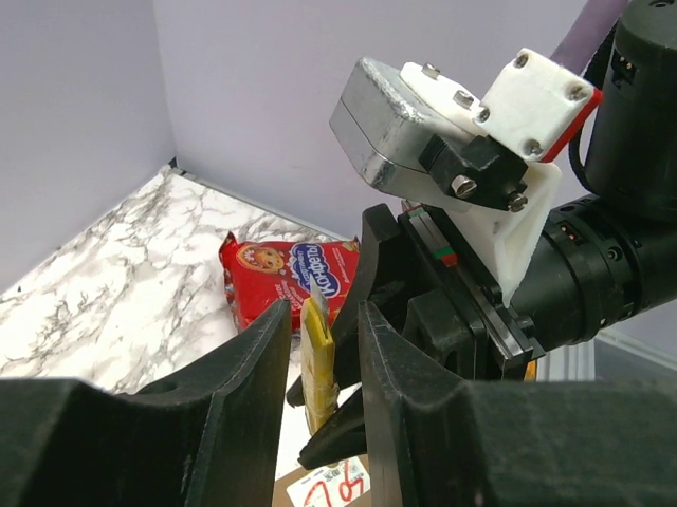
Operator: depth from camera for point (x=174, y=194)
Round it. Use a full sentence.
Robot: The z-distance from the camera to point (x=174, y=194) is 75 centimetres.
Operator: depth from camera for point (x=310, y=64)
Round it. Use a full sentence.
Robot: The z-distance from the camera to point (x=310, y=64) is 60 centimetres.
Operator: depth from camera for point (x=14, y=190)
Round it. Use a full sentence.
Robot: The z-distance from the camera to point (x=14, y=190) is 54 centimetres.
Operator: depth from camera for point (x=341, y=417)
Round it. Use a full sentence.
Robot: The z-distance from the camera to point (x=341, y=417) is 18 centimetres.
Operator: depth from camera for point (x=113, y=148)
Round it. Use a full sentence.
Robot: The z-distance from the camera to point (x=113, y=148) is 67 centimetres.
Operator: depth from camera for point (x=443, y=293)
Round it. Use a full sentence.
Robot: The z-distance from the camera to point (x=443, y=293) is 14 centimetres.
